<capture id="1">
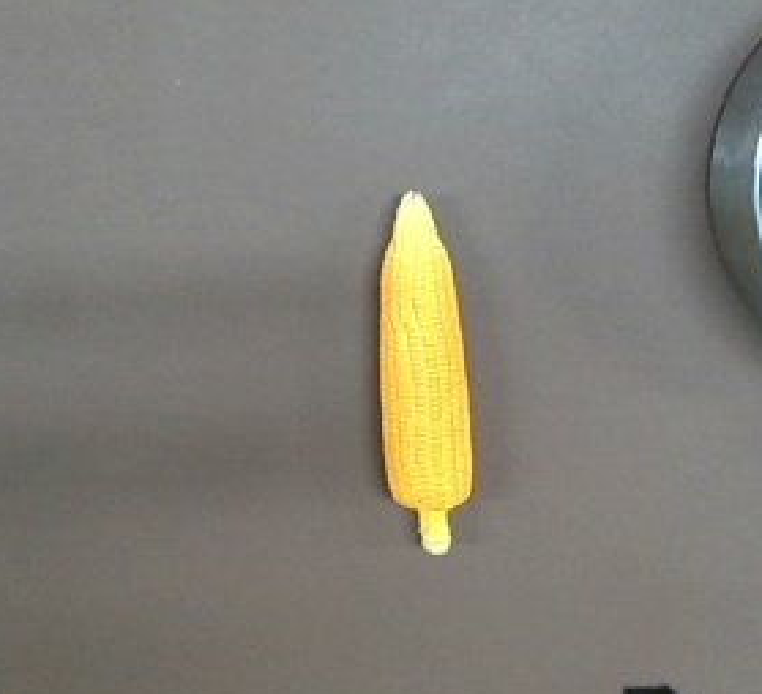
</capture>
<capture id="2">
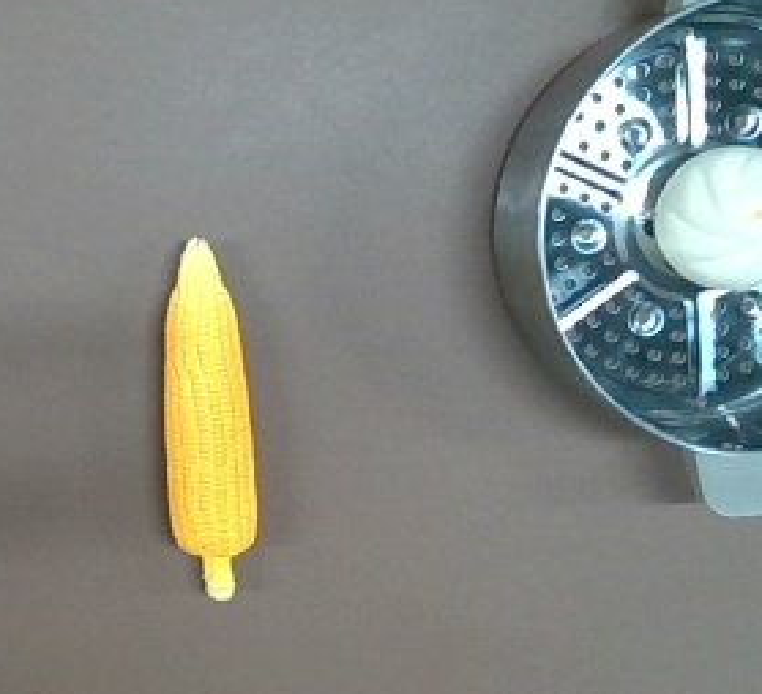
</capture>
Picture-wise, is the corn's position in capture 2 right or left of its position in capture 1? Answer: Left
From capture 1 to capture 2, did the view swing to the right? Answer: Yes
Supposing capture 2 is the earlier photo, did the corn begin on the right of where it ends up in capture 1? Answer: No
